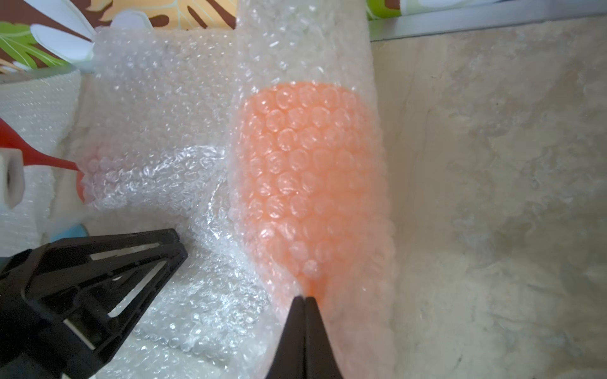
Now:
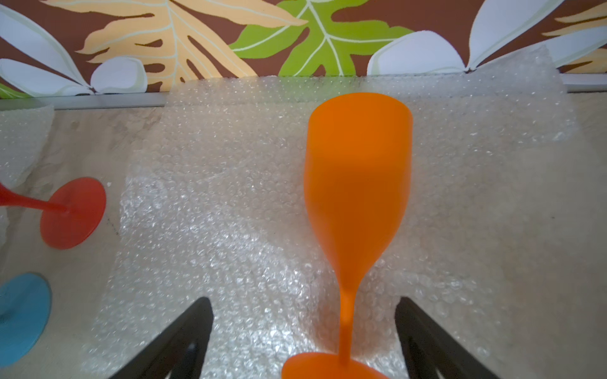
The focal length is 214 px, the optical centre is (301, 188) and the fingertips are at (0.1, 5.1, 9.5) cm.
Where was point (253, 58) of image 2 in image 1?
out of view
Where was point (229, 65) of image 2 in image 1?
[229, 6]
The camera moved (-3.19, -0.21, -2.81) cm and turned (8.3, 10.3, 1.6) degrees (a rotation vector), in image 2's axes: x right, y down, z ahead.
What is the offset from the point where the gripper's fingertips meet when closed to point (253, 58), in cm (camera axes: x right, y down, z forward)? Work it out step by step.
In image 1: out of view, so can't triangulate
Estimated depth: about 24.7 cm
Right of the camera: about -5.7 cm
Down from the camera: about -14.1 cm
From the fingertips = (right, down, depth) - fingertips = (-5.7, -14.1, 24.7) - (0.1, 5.1, 9.5) = (-5.8, -19.2, 15.2) cm
Between the fingers? no
